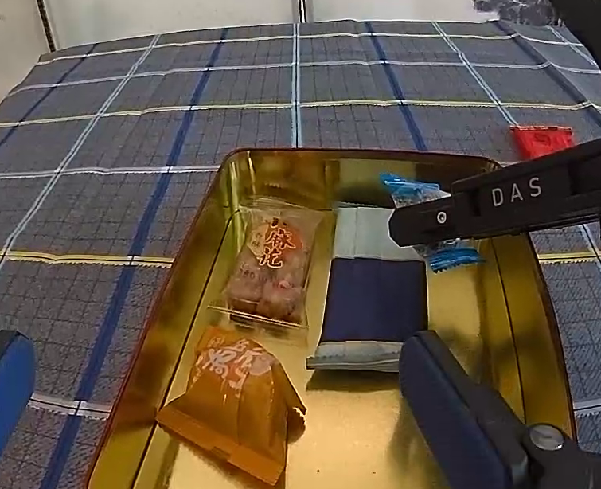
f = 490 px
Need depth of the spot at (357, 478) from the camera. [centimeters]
19.8
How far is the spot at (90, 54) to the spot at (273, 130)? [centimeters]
40.2
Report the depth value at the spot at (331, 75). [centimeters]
51.4
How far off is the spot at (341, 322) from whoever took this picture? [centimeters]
24.4
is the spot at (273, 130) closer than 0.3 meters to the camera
no
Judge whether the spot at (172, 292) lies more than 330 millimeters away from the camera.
no
